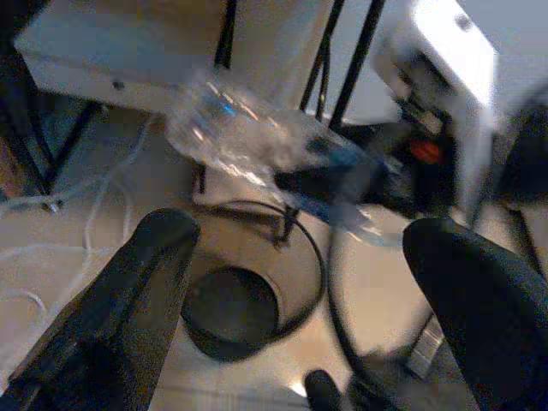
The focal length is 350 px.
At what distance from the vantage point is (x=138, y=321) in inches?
2.54

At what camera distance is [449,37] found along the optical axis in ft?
0.44

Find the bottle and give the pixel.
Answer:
(249, 128)

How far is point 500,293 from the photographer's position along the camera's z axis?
0.218ft

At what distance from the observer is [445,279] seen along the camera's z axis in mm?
84

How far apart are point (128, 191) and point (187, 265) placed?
0.79m

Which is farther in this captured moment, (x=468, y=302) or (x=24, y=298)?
(x=24, y=298)

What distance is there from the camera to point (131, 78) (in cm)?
57.1

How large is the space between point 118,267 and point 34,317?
74.8 cm

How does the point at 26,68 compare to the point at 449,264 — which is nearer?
the point at 449,264

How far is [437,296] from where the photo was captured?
0.09 m

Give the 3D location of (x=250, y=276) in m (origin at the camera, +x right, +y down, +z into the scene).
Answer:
(-0.058, 0.158, 0.766)

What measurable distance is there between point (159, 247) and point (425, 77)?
0.13 meters

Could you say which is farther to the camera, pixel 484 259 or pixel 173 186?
pixel 173 186

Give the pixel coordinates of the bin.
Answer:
[230, 312]

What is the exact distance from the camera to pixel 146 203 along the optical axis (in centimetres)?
80.7

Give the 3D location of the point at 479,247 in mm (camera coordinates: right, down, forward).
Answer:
(45, 10, 77)

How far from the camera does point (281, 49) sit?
0.81 m

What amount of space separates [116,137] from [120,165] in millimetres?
83
